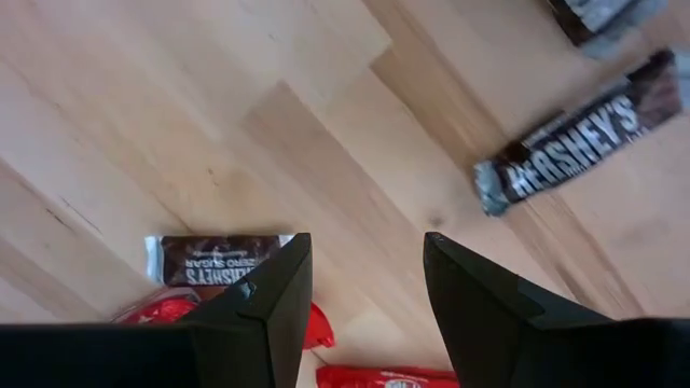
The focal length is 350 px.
how much behind the spot at (523, 338) is the spot at (578, 274)
Answer in centimeters. Digits only. 10.5
Need the farther of the spot at (252, 333) and the dark bar at (216, 259) from the camera. dark bar at (216, 259)
Distance of the spot at (348, 111) from the lens? Answer in centimeters. Digits only. 14.9
Please tell me the depth of the spot at (215, 53) as seen from the camera. Answer in centimeters. Digits only. 14.6
